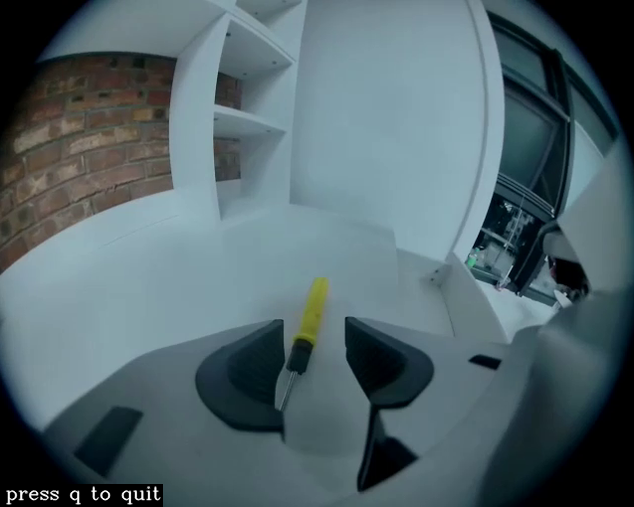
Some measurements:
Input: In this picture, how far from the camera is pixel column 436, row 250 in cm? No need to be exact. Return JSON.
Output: {"value_cm": 67}
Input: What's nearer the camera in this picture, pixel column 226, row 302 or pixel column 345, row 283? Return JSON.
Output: {"value": "pixel column 226, row 302"}
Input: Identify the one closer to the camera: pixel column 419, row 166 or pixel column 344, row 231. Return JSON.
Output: {"value": "pixel column 344, row 231"}
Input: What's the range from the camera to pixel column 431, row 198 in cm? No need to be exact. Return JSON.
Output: {"value_cm": 58}
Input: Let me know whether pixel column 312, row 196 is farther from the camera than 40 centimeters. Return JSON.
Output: {"value": true}
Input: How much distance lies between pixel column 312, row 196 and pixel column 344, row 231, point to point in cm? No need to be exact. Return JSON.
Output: {"value_cm": 53}
